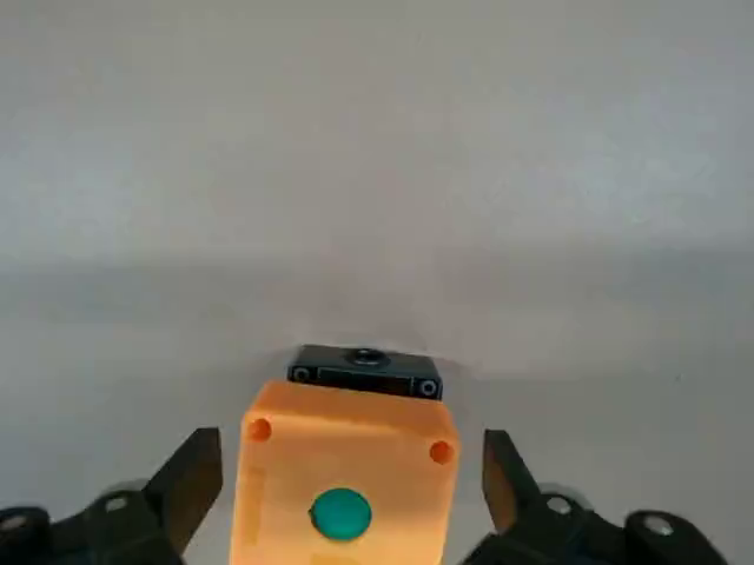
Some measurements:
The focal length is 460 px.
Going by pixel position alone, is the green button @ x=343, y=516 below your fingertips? Yep.
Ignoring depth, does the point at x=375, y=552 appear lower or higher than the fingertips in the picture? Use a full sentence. In the picture, the point at x=375, y=552 appears lower than the fingertips.
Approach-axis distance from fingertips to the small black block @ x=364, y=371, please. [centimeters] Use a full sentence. In the gripper's forward direction, the gap from the tips to the small black block @ x=364, y=371 measures 4.9 centimeters.
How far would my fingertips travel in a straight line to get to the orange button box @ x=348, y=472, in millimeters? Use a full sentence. From the fingertips, the distance to the orange button box @ x=348, y=472 comes to 12 millimeters.
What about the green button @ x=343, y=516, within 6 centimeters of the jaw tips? yep
